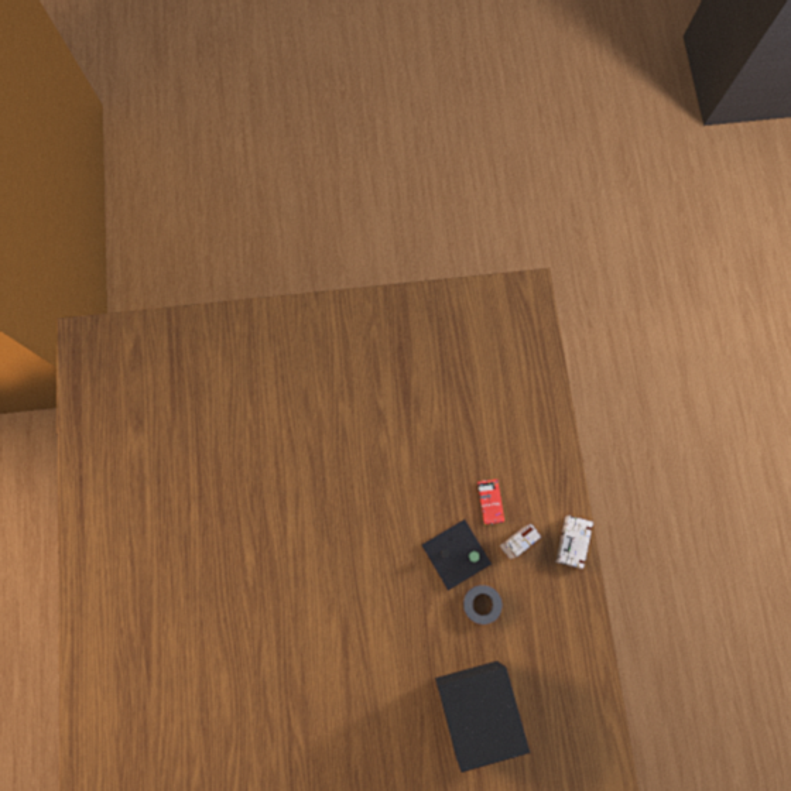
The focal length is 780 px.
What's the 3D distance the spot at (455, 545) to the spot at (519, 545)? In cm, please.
10 cm
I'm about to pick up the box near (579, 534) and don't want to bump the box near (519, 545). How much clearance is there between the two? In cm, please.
4 cm
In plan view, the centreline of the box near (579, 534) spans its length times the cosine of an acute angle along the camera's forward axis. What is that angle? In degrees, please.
15°
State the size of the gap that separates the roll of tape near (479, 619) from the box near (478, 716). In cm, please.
5 cm
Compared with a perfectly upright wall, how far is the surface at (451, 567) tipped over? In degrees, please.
90°
